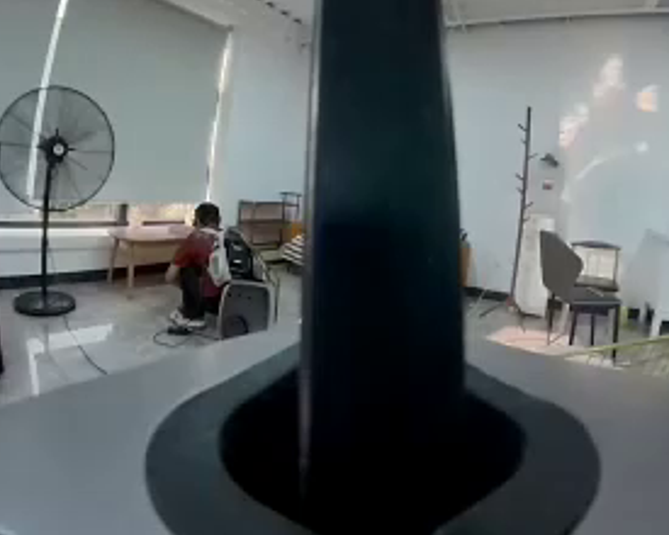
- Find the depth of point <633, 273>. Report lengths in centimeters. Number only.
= 267.3
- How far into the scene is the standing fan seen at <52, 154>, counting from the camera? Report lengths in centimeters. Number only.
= 201.2
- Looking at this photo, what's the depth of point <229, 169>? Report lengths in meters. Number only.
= 3.814
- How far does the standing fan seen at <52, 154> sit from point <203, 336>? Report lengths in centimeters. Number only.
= 151.6
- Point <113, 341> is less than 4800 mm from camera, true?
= Yes.
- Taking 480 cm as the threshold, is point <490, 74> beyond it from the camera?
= No.
